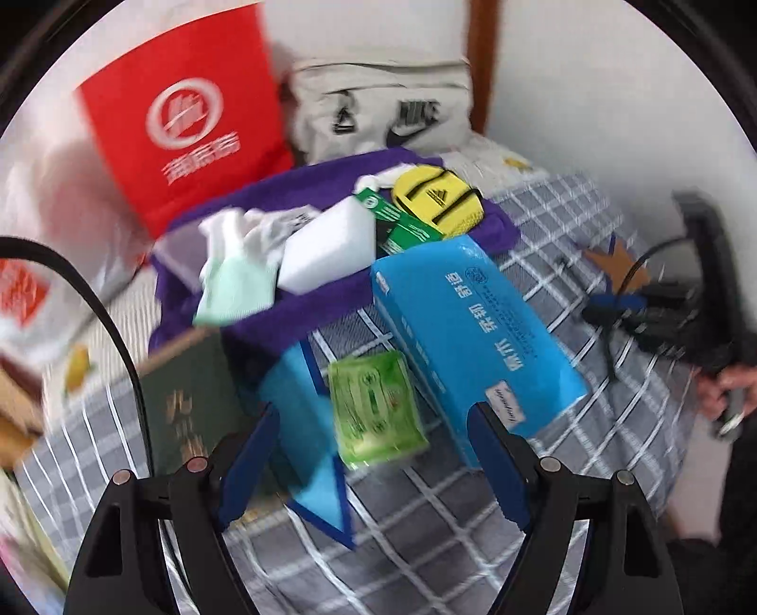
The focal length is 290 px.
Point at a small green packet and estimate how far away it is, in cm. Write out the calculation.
Position in the image: (377, 421)
Opposite edges: (334, 417), (414, 399)
Size in pixels = sqrt((414 - 334)^2 + (417 - 399)^2) = 82 px
Physical size ≈ 5.3 cm
Depth = focal length * physical size / size in pixels = 290 * 5.3 / 82 = 18.7 cm
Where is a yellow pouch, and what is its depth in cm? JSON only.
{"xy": [429, 193], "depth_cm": 28.4}
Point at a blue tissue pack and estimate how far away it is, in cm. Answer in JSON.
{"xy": [469, 334], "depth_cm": 16.7}
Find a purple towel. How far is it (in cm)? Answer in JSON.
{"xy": [321, 184], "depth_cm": 33.1}
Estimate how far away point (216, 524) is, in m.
0.052
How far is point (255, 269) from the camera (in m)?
0.230
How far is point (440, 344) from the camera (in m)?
0.167
